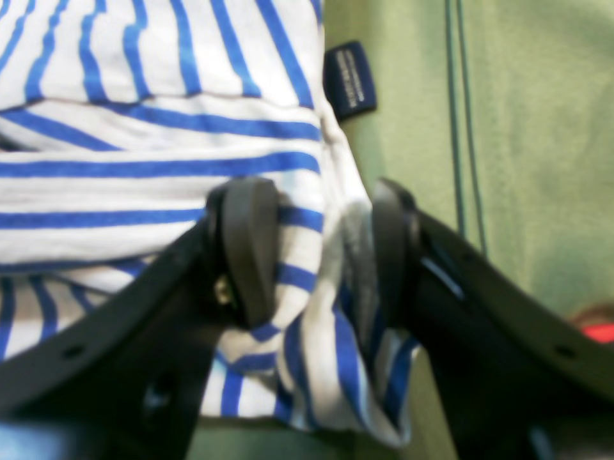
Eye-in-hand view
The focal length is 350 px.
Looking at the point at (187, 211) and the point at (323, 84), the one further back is the point at (323, 84).
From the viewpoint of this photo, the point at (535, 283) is 11.3 cm away.
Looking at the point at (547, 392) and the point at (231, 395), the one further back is the point at (231, 395).
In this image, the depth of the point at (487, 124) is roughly 13.0 cm.
